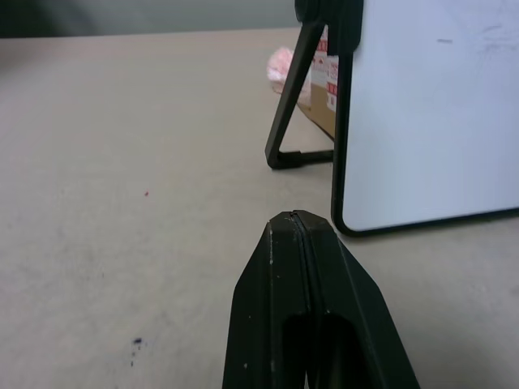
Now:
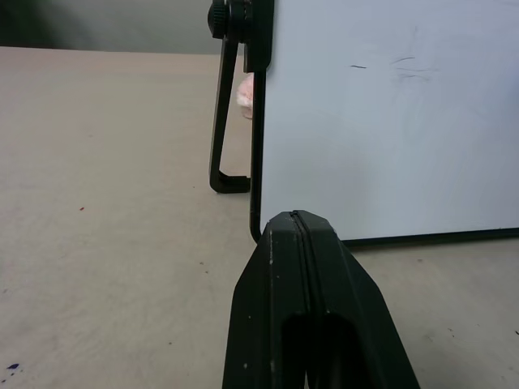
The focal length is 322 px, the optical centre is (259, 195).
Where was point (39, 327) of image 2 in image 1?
[146, 305]
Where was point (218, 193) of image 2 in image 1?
[273, 169]
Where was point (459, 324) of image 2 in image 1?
out of view
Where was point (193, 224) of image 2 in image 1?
[259, 201]
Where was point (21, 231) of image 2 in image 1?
[96, 218]
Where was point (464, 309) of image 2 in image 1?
out of view
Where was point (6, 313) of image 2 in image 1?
[111, 295]
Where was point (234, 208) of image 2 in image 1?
[293, 184]
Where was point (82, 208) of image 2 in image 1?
[147, 193]
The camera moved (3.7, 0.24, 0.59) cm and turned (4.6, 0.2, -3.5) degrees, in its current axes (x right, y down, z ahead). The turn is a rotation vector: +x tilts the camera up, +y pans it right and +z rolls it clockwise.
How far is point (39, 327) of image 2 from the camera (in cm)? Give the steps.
Same point in image 1: (146, 305)
Lens distortion: small
With the camera's turn undone = (146, 305) rotated by (-4.6, -0.2, 3.5) degrees = (134, 327)
Shift in x = 134 - 39 = 95 px
Pixels from centre = 134 - 259 = -125 px
Depth = (focal length * move right - pixels from centre * move ahead) / shift = (322 * 3.7 - (-125) * 0.59) / 95 = (1191.4 - (-73.75)) / 95 = 1265.15 / 95 = 13.3 cm
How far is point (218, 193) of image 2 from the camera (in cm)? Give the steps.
Same point in image 1: (273, 169)
Lens distortion: small
With the camera's turn undone = (273, 169) rotated by (-4.6, -0.2, 3.5) degrees = (273, 196)
Shift in x = 273 - 218 = 55 px
Pixels from centre = 273 - 259 = 14 px
Depth = (focal length * move right - pixels from centre * move ahead) / shift = (322 * 3.7 - 14 * 0.59) / 55 = (1191.4 - 8.26) / 55 = 1183.14 / 55 = 21.5 cm
